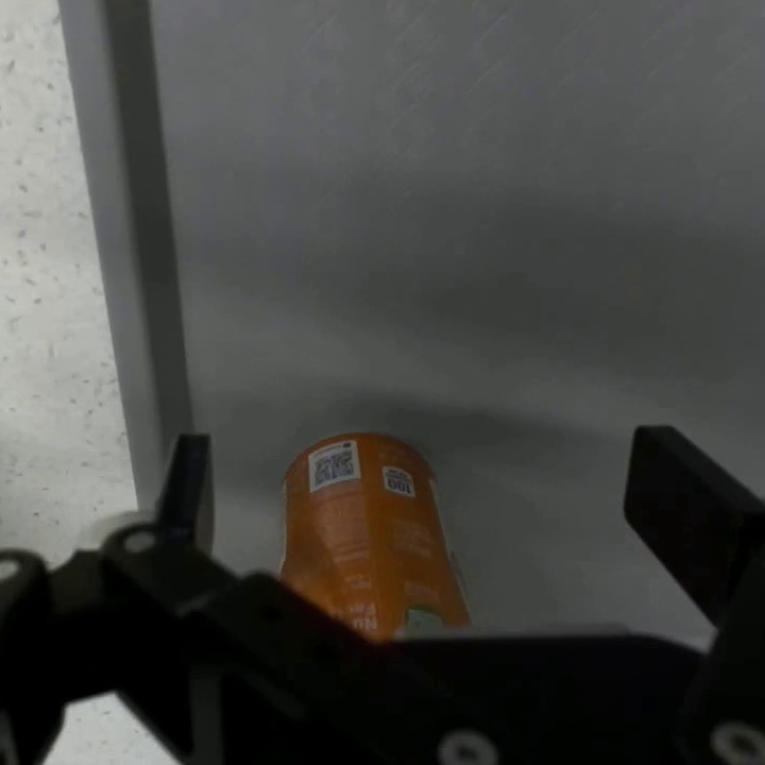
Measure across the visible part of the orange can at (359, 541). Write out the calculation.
Real size ≈ 5.1 cm
Endpoints: (281, 562), (440, 521)
Size in pixels = sqrt((440 - 281)^2 + (562 - 521)^2) = 164 px
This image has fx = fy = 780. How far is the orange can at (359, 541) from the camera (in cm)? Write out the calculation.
Depth = focal length * real size / size in pixels = 780 * 5.1 / 164 = 24.3 cm
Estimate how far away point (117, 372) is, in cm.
26.5
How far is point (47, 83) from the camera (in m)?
0.218
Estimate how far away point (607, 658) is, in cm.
8.9
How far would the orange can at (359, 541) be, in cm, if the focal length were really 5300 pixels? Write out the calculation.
Depth = focal length * real size / size in pixels = 5300 * 5.1 / 164 = 164.8 cm
